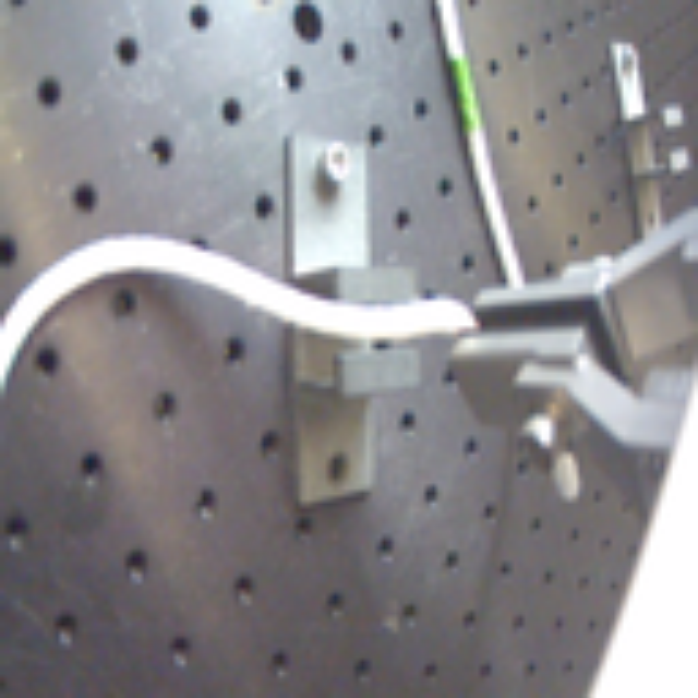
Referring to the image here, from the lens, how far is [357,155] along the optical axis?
0.185m

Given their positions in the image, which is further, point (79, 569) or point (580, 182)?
point (580, 182)

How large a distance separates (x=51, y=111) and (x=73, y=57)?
13mm

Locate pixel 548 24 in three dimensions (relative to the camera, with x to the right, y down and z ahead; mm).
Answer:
(96, -122, 255)

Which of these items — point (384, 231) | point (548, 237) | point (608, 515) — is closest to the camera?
point (384, 231)

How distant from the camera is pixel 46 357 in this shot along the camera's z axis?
0.148 meters

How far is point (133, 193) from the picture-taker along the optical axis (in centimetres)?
14.6

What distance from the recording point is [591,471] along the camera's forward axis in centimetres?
27.3

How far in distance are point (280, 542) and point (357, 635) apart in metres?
0.041

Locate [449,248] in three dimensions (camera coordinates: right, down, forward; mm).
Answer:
(36, -30, 214)

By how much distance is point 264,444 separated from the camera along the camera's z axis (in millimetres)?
187

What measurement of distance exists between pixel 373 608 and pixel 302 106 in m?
0.130

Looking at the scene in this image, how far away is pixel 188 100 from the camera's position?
6.08 inches

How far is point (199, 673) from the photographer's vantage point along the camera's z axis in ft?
0.514

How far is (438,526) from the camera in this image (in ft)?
0.693

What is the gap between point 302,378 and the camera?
0.171 metres

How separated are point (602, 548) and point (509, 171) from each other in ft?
0.533

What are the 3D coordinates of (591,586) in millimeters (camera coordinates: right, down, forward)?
(126, 93, 278)

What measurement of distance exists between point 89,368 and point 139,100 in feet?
0.186

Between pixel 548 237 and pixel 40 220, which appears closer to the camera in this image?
pixel 40 220

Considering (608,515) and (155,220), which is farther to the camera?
(608,515)

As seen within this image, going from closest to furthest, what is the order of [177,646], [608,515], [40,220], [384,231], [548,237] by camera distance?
[40,220], [177,646], [384,231], [548,237], [608,515]

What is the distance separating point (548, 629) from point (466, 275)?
0.454 ft
